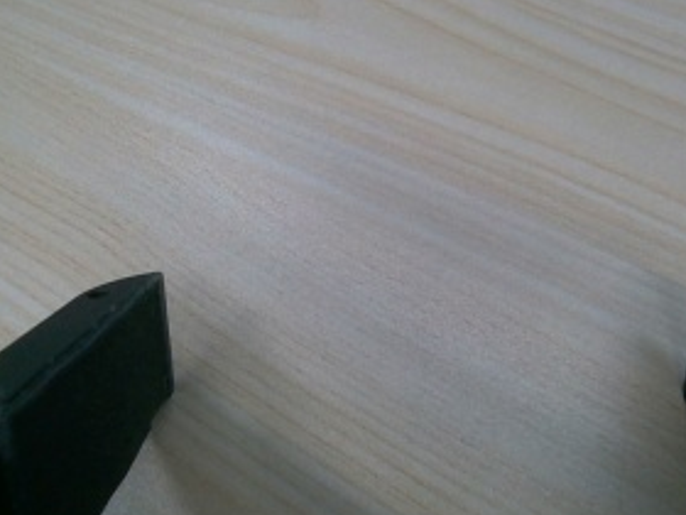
Which is closest to the camera between point x=638, y=427 and point x=91, y=106? -> point x=638, y=427
Along the optical axis, what's the offset from point x=270, y=452 to point x=554, y=52, in cm? Digits only. -> 4.0
Estimate the camera's range to point x=398, y=430. Report lengths in cm. Digits only. -> 9.4
How far into the scene is point x=243, y=123, counting from the camera, in cm? Digits only. -> 12.7
Report the depth value at point x=211, y=415. Report lengths in cm. Digits only. -> 9.7
